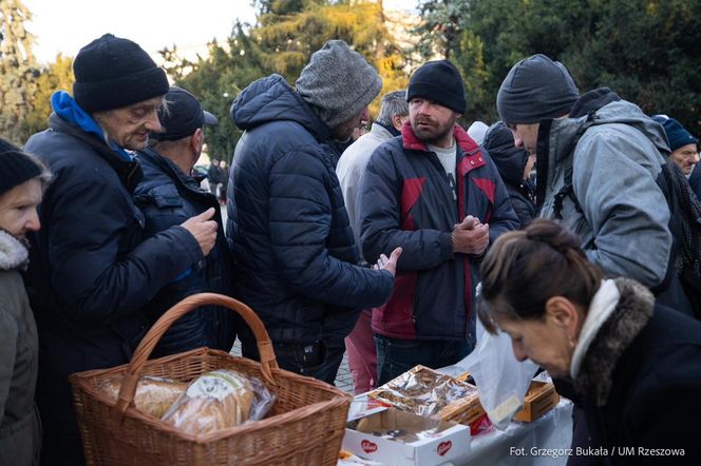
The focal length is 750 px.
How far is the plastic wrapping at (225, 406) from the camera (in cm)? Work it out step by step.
Edges: (162, 419), (272, 393)
Physical size: about 28.5 cm
Size in the image = sqrt((272 - 162)^2 + (419 - 393)^2) = 113 px
Depth = focal length * physical size / size in the image = 750 * 28.5 / 113 = 189.2 cm
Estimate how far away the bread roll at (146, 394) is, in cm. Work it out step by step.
Edges: (102, 383), (177, 402)
Physical size: about 20.2 cm
Size in the image = sqrt((177 - 102)^2 + (402 - 383)^2) = 77 px
Depth = focal length * physical size / size in the image = 750 * 20.2 / 77 = 196.8 cm
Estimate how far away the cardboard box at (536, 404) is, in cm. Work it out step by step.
Edges: (549, 381), (528, 422)
Physical size: about 16.4 cm
Size in the image = sqrt((549 - 528)^2 + (422 - 381)^2) = 46 px
Depth = focal length * physical size / size in the image = 750 * 16.4 / 46 = 267.4 cm
